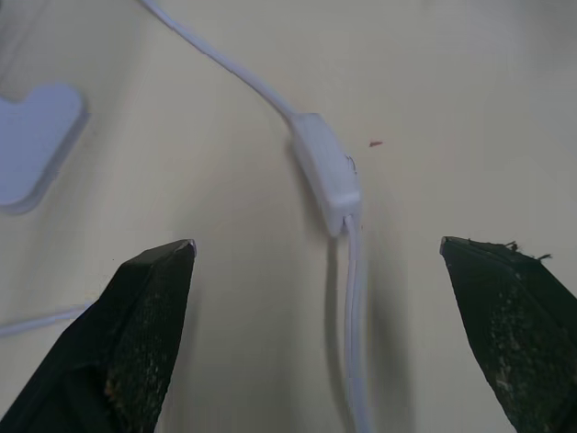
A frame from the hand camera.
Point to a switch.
(324, 173)
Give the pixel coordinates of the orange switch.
I'd need a view that shows the orange switch, and this one doesn't.
